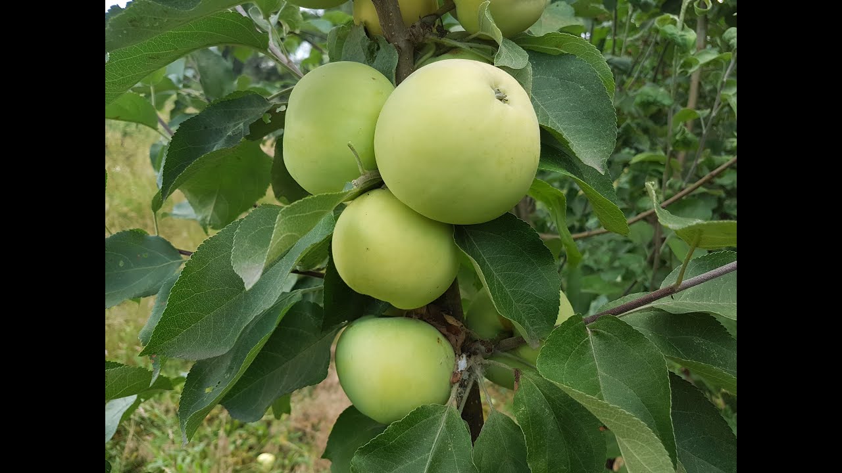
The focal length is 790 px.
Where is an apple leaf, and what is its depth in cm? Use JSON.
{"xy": [222, 297], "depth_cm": 37.8}
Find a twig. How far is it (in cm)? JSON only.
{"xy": [630, 304], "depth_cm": 38.4}
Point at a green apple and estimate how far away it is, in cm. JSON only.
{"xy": [458, 141], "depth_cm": 32.0}
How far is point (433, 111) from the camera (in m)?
0.321
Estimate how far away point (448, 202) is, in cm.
33.1
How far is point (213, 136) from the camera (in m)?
0.424
